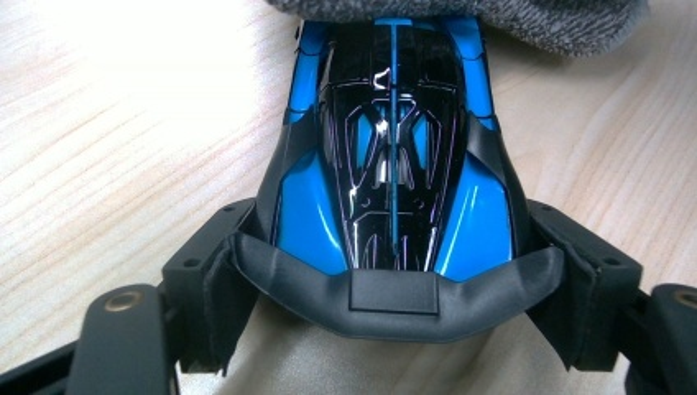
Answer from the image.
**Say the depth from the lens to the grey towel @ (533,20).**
about 5.0 inches

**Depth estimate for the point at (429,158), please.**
about 3.5 inches

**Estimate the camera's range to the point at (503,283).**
about 2.4 inches

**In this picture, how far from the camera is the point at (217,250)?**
about 2.7 inches

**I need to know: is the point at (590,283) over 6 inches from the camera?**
no

